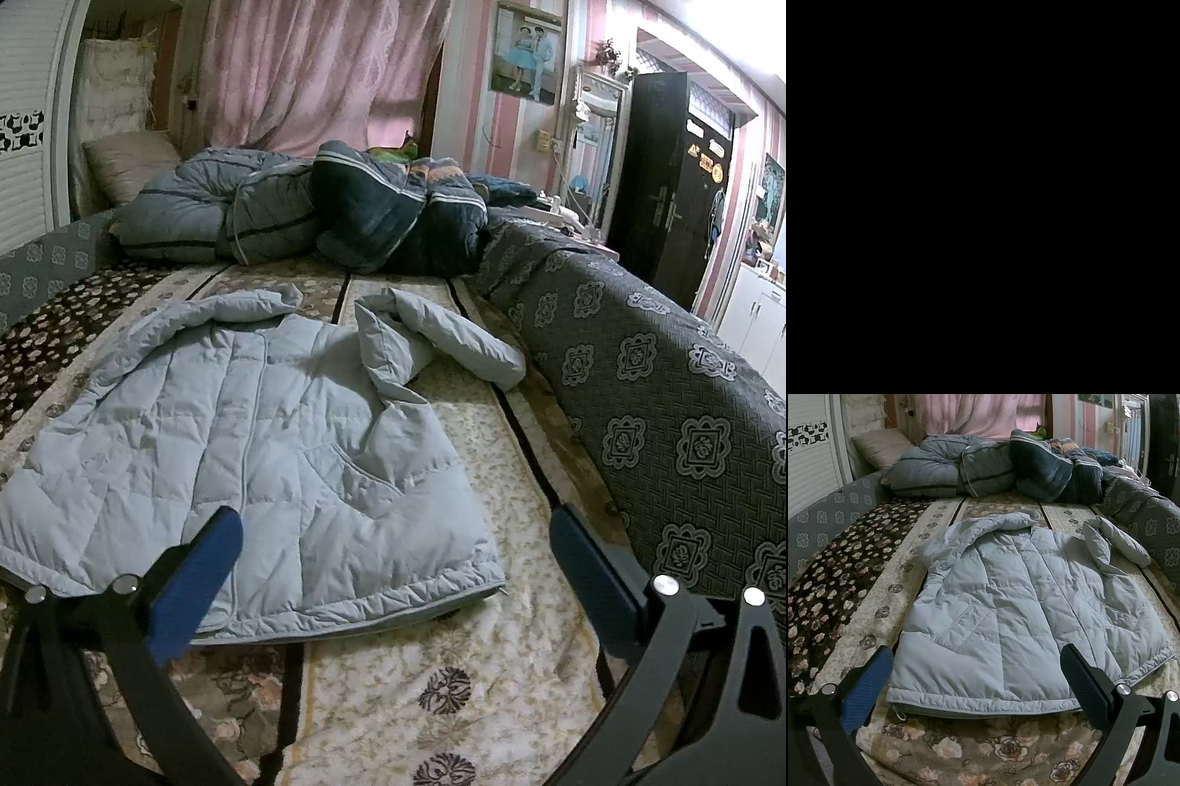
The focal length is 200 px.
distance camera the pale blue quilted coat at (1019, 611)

15.9 inches

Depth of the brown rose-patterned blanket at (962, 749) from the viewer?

9.1 inches

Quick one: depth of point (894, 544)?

29.9 inches

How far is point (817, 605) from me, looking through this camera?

19.7 inches

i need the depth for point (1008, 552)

23.0 inches

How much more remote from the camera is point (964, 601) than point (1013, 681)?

6.7 inches

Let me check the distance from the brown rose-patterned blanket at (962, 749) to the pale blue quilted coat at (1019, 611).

10.9 inches

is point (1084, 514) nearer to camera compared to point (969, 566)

Nope

